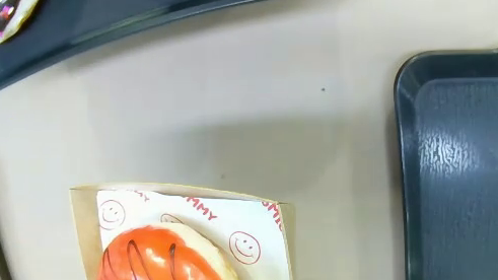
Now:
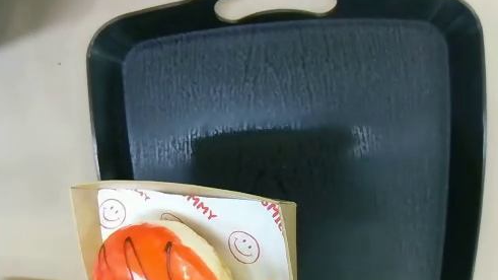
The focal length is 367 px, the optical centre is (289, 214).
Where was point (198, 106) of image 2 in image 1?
[489, 146]
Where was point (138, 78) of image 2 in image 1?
[433, 115]
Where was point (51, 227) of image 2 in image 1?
[301, 266]
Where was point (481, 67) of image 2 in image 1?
out of view
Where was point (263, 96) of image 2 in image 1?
out of view
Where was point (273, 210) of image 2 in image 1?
moved
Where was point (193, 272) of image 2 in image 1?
moved
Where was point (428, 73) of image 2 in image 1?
out of view
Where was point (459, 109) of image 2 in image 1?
out of view
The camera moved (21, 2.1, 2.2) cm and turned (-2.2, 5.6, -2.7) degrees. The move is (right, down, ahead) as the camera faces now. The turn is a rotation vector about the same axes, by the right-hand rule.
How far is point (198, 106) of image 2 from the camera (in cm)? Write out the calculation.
Match in image 1: (489, 146)
Lens distortion: too large to triangulate
Depth by eye ~ 26.1 cm
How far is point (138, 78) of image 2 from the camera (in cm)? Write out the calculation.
Match in image 1: (433, 115)
Lens distortion: too large to triangulate
Depth by eye ~ 25.7 cm
